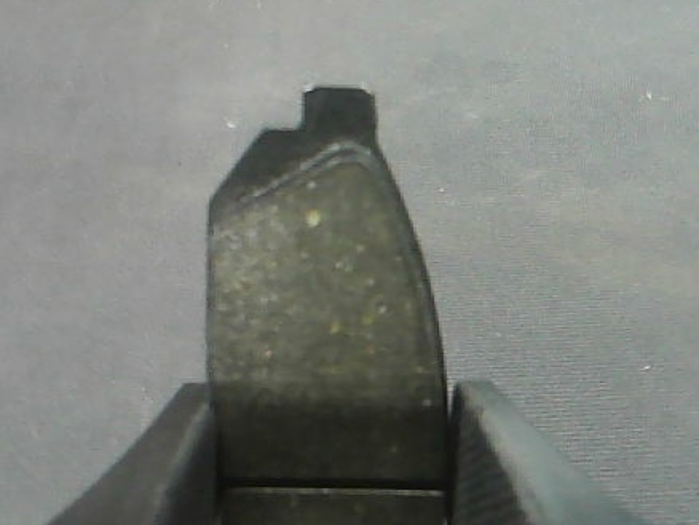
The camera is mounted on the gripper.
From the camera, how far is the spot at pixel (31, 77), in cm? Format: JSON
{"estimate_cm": 54.4}

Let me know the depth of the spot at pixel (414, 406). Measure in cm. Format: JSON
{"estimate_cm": 11.8}

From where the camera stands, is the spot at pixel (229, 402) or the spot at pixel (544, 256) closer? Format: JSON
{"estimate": "spot at pixel (229, 402)"}

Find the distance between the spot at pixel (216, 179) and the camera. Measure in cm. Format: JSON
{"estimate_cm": 46.8}

